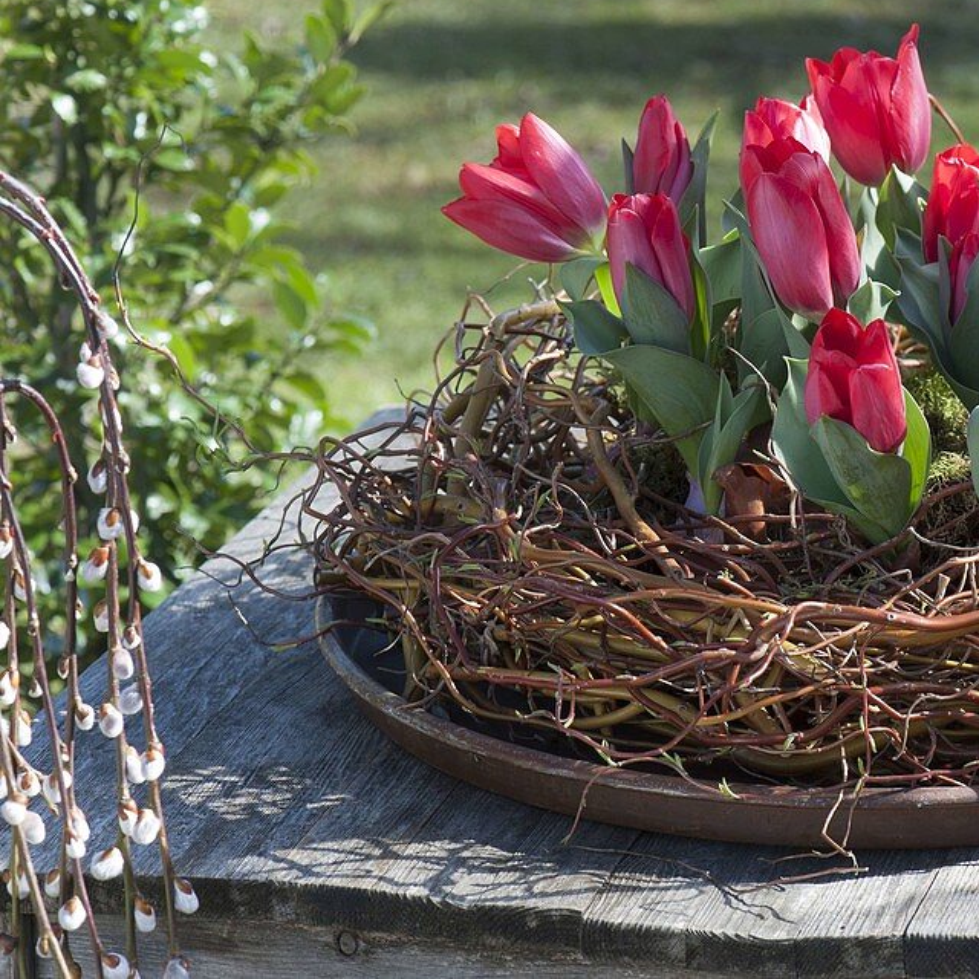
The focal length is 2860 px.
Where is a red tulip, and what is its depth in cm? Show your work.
Position in the image: (800, 227)
Edges: (771, 141), (829, 308)
Span in pixels = √((829 − 771)² + (308 − 141)²) = 177 px
Physical span ≈ 6.4 cm
Distance from the camera = focal length × physical span ÷ span in pixels = 2860 × 6.4 ÷ 177 = 103.4 cm
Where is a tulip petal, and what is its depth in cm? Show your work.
Position in the image: (790, 242)
Edges: (767, 173), (814, 312)
Span in pixels = √((814 − 767)² + (312 − 173)²) = 147 px
Physical span ≈ 5.3 cm
Distance from the camera = focal length × physical span ÷ span in pixels = 2860 × 5.3 ÷ 147 = 103.1 cm
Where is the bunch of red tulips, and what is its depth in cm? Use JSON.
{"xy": [903, 269], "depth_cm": 108.1}
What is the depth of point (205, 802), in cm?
110.2
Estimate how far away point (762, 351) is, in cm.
108.2
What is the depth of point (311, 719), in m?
1.168
